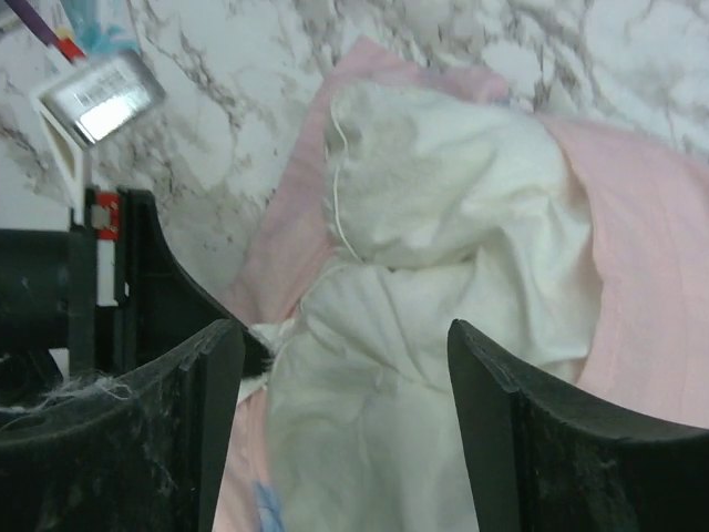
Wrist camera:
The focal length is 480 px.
(1) depth from camera for the crumpled white pillow seen at column 409, row 277
Measure in centimeters. Roughly is fine.
Solution: Around 22 cm.
(2) depth from camera for the spot at column 216, row 180
Measure in centimeters. Roughly is fine.
Solution: Around 40 cm.
(3) depth from camera for the spot at column 384, row 70
Measure in centimeters. Roughly is fine.
Solution: Around 41 cm.
